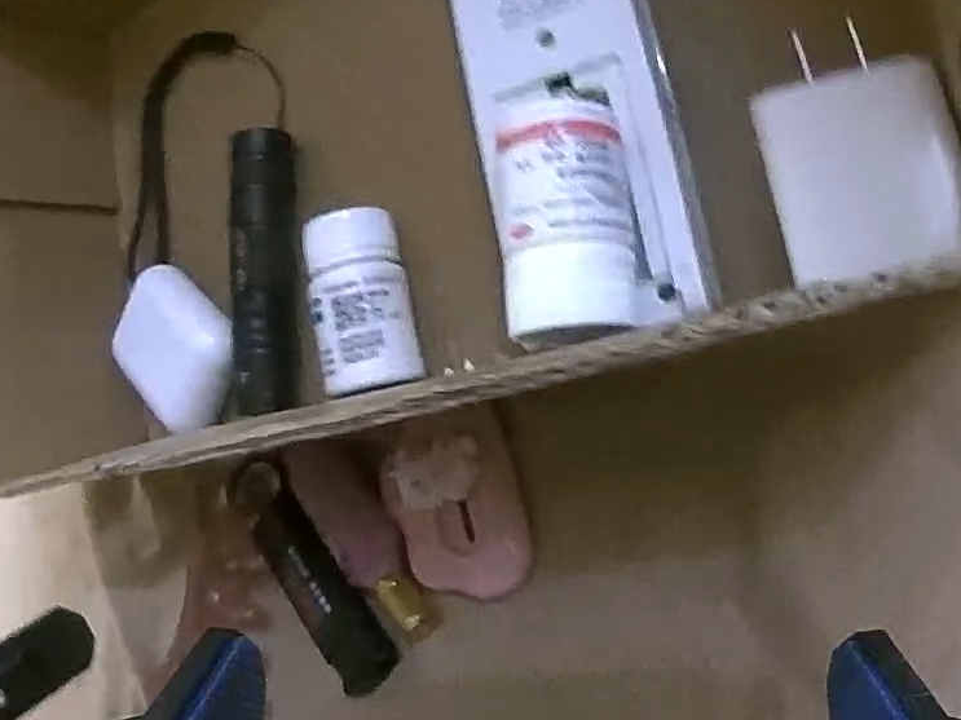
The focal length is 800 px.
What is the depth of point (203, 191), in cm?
24.1
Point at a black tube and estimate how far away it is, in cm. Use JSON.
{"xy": [320, 596], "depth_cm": 20.0}
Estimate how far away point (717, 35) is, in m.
0.166
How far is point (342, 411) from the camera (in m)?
0.106
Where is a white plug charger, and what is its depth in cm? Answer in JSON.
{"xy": [860, 172], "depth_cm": 13.9}
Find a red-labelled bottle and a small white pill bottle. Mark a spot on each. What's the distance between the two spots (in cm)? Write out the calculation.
Red-labelled bottle: at (564, 202), depth ≈ 14.7 cm
Small white pill bottle: at (364, 300), depth ≈ 19.2 cm
Gap across the image ≈ 5.0 cm
Depth gap = 19.2 - 14.7 = 4.5 cm
Total distance = √(gap across the image² + depth gap²) = √(5.0² + 4.5²) = 6.7 cm
